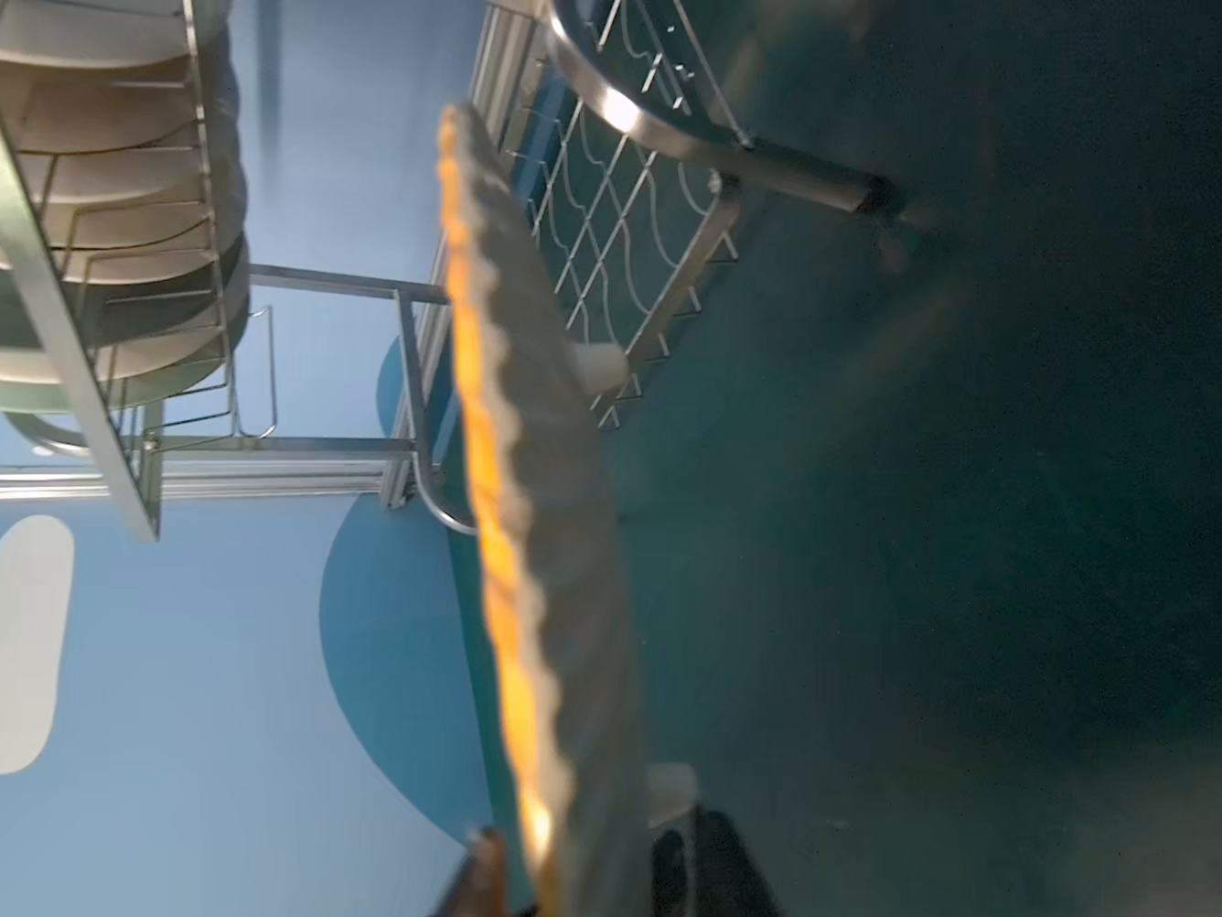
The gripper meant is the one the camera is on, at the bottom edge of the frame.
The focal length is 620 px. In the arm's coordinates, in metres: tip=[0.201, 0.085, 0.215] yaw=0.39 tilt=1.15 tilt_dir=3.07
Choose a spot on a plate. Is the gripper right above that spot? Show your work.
Plate: at (99, 43)
Where the gripper would land: (1200, 685)
Gap right in the picture ≈ -0.174 m
Gap up in the picture ≈ 0.188 m
Picture right, in the arm's axes = (cos(yaw), sin(yaw)) = (cos(0.39), sin(0.39)) = (0.925, 0.380)
Picture up, in the arm's axes = (-sin(yaw), cos(yaw)) = (-0.380, 0.925)
Move = gap right * picture right + gap up * picture up = -0.174 * (0.925, 0.380) + 0.188 * (-0.380, 0.925) = (-0.232, 0.108) m
Target = tip + move = (0.201, 0.085) + (-0.232, 0.108) = (-0.031, 0.193) m
Distance to move = sqrt((-0.232)^2 + 0.108^2) = 0.256 m
Lined up (within 0.02 m)? 0.256 >= 0.02, so no
